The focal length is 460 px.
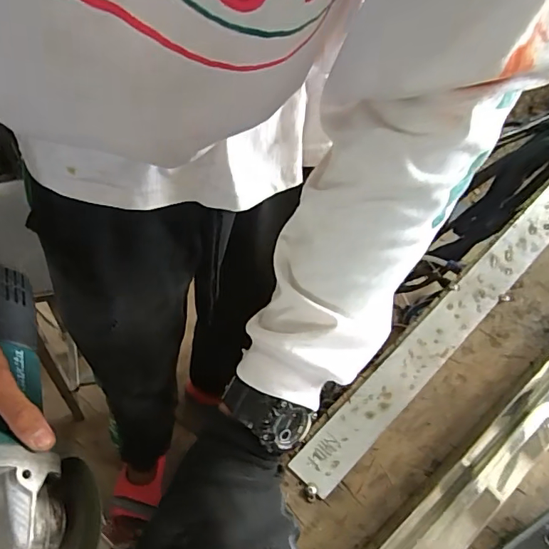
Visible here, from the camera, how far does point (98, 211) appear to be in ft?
1.43

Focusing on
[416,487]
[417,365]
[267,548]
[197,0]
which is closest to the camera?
[197,0]

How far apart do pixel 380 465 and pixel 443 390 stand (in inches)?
4.53

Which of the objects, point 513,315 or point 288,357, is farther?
point 513,315

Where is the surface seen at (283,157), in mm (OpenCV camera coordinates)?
(2, -104, 467)

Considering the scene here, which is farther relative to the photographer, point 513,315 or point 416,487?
point 513,315

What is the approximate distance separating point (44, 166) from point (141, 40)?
9.15 inches

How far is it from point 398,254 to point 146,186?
0.23 m

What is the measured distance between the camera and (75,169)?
41.8 cm

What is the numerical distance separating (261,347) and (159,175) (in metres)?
0.20

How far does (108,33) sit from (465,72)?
172 mm

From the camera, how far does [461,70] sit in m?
0.26

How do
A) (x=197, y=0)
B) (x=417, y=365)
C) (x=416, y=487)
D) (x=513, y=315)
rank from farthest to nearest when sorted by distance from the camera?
1. (x=513, y=315)
2. (x=417, y=365)
3. (x=416, y=487)
4. (x=197, y=0)

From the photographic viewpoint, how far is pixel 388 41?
0.829ft

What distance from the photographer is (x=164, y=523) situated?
0.962ft

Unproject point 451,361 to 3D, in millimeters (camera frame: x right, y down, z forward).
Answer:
(186, 101, 530)

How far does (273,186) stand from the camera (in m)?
0.48

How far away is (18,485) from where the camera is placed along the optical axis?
275mm

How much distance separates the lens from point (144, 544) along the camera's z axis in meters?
0.29

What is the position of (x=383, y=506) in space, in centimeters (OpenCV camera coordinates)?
(9.9, 21.8, 42.1)

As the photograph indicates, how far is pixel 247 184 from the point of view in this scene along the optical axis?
453 mm

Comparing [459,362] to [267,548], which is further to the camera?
[459,362]

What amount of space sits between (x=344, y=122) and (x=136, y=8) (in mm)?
143
